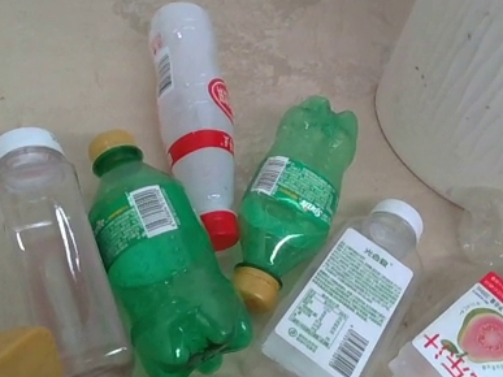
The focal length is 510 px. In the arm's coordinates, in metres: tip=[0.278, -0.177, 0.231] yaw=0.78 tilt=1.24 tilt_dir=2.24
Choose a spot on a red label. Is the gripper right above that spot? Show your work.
Red label: at (202, 143)
Where the gripper would land: below the picture
Error right in the picture ≈ -0.022 m
Error up in the picture ≈ 0.208 m
Picture right, in the arm's axes = (cos(yaw), sin(yaw)) = (cos(0.78), sin(0.78)) = (0.711, 0.703)
Picture up, in the arm's axes = (-sin(yaw), cos(yaw)) = (-0.703, 0.711)
Move = error right · picture right + error up · picture up = -0.022 · (0.711, 0.703) + 0.208 · (-0.703, 0.711) = (-0.162, 0.132) m
Goal = tip + move = (0.278, -0.177) + (-0.162, 0.132) = (0.116, -0.045) m
Distance to move = √((-0.162)² + 0.132²) = 0.209 m
Lined up (within 0.02 m)? 0.209 ≥ 0.02, so no
